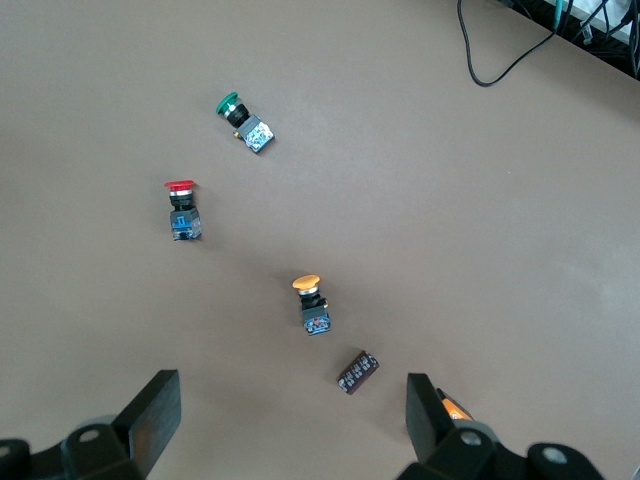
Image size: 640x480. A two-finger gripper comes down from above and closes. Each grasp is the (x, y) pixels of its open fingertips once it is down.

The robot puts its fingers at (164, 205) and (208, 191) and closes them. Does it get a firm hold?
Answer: Yes

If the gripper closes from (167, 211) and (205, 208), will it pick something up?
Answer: Yes

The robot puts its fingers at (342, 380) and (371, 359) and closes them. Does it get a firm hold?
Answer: No

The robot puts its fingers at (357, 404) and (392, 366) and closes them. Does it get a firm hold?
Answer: No

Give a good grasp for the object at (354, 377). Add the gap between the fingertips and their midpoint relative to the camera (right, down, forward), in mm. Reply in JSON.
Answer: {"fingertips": [[335, 385], [378, 353]], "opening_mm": 82, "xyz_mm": [52, 193, 581]}

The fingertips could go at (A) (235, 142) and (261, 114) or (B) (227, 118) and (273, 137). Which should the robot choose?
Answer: A

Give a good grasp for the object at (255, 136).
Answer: [[229, 140], [261, 110]]

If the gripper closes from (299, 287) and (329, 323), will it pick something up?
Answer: No

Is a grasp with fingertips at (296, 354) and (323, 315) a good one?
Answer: No

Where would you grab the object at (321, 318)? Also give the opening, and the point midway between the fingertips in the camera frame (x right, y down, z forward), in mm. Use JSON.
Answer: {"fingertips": [[294, 306], [332, 298]], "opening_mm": 57, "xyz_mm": [-13, 89, 564]}

